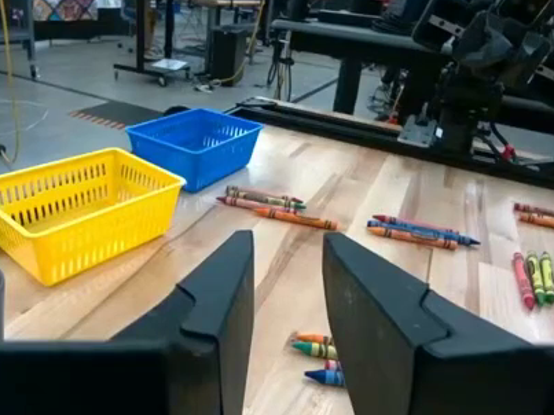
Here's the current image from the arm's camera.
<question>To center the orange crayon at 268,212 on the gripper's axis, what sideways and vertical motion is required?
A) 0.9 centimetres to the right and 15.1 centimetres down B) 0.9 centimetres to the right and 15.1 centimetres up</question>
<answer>A) 0.9 centimetres to the right and 15.1 centimetres down</answer>
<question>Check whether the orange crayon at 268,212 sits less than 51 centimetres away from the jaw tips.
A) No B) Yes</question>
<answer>B) Yes</answer>
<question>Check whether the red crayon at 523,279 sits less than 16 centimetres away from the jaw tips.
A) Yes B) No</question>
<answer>B) No</answer>
